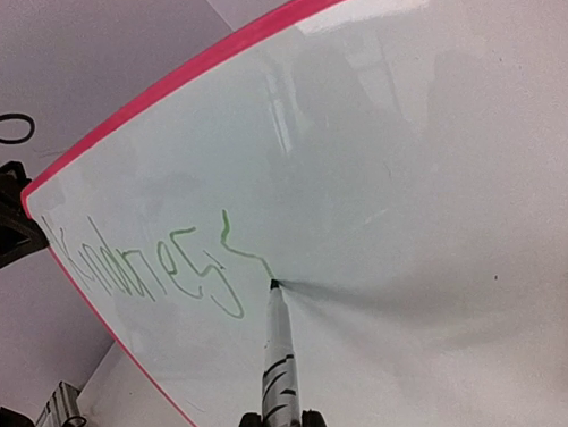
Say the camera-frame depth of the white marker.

10 centimetres.

